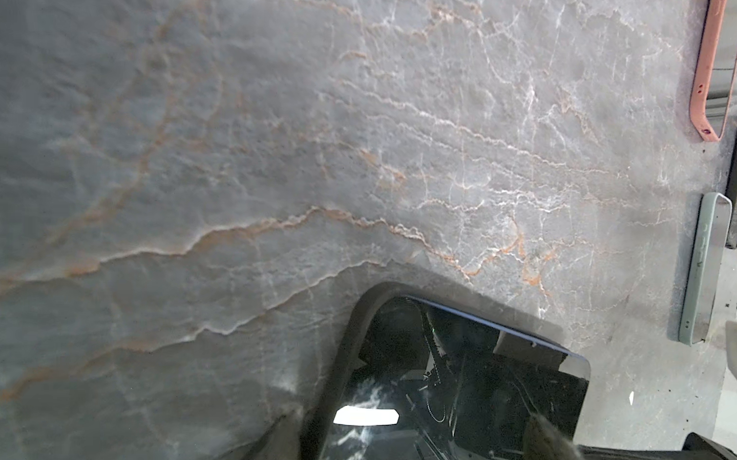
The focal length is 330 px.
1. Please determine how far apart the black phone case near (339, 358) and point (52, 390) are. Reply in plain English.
Close to 0.062m.
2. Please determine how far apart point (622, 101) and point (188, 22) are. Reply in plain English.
Close to 0.228m.
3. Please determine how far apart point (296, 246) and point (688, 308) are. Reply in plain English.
Close to 0.405m.
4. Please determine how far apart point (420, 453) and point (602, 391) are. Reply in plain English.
Close to 0.185m.
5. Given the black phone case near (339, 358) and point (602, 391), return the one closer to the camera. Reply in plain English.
That's the black phone case near (339, 358).
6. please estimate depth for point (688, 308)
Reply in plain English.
0.294m or so.
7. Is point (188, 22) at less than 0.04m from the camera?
No
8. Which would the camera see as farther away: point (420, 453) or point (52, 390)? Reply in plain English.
Point (420, 453) is deeper.
